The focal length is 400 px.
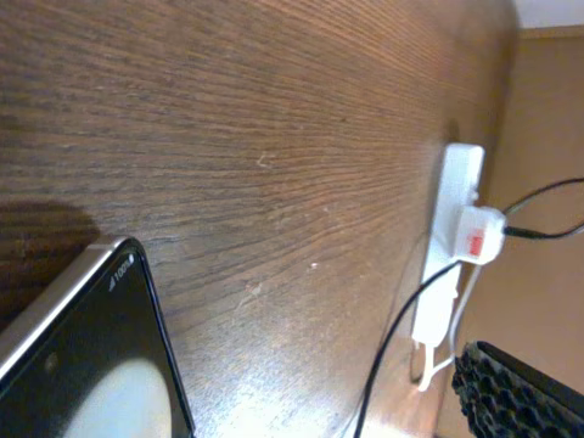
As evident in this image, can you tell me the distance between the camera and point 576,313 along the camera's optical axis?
674 mm

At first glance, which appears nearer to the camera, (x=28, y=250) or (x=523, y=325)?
(x=28, y=250)

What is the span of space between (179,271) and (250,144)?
50 millimetres

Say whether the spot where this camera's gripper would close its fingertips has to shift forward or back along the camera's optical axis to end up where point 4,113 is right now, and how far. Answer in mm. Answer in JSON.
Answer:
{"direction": "back", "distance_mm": 20}

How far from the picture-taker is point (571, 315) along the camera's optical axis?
0.678 m

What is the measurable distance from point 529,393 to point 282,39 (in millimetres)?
127

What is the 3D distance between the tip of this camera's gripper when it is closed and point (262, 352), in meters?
0.081

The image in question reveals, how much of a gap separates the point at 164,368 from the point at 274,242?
2.66 inches

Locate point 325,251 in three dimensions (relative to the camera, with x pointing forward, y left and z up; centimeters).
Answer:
(20.4, -1.7, -1.7)

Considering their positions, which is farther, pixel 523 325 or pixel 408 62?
pixel 523 325

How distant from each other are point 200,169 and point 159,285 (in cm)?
3.7

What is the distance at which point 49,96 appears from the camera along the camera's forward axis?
0.266 feet

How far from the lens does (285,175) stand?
0.525 feet

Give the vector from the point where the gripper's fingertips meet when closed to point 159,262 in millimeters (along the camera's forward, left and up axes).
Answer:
(19, 36, 21)

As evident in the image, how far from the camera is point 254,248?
15.2 centimetres

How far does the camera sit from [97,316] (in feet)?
0.285

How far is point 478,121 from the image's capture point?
49.5 cm

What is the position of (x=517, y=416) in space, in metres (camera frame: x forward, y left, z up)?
(0.079, -0.045, -0.039)

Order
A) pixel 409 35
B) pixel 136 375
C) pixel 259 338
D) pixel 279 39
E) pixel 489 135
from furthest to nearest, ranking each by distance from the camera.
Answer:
pixel 489 135
pixel 409 35
pixel 259 338
pixel 279 39
pixel 136 375

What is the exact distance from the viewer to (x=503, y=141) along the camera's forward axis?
0.708 metres

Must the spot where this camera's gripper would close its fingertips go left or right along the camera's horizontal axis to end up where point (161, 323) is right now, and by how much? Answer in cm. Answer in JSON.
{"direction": "left", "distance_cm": 3.3}

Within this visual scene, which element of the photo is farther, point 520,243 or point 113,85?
point 520,243

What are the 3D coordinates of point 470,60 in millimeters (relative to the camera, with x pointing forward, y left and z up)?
(392, -176, 157)

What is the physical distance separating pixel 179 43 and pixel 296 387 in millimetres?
173

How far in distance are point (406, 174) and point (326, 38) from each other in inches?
5.96

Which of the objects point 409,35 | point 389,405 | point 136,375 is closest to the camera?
point 136,375

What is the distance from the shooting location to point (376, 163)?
0.238 meters
